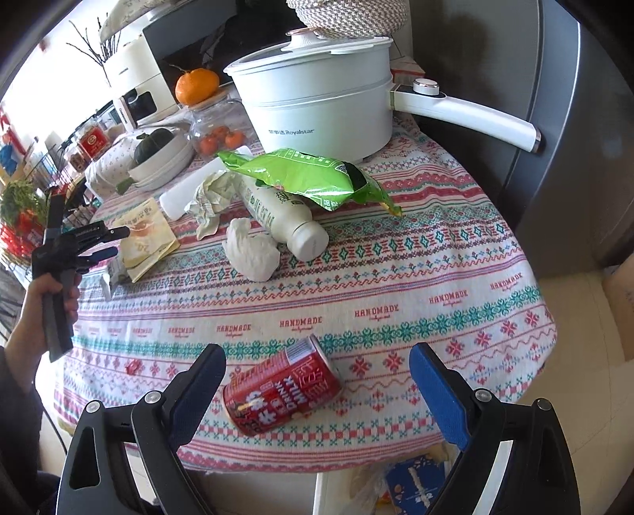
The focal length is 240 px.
Prompt: Point to a white bottle, then give the depth in centimeters.
Response: (277, 214), 23.9 centimetres

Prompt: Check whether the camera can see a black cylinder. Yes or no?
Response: no

Prompt: Tell me how far into the scene the white wad at (251, 249) sits, measured from the camera. Measure in centimeters. Number only.
Response: 21.6

Prompt: Locate a red milk-drink can with one point.
Response: (281, 390)

Prompt: Find the depth of the spot at (372, 279). Measure in centimeters. Number only.
Response: 23.1

Prompt: Locate a white electric pot and estimate the distance from the camera (centimeters).
Response: (317, 99), 21.6 centimetres

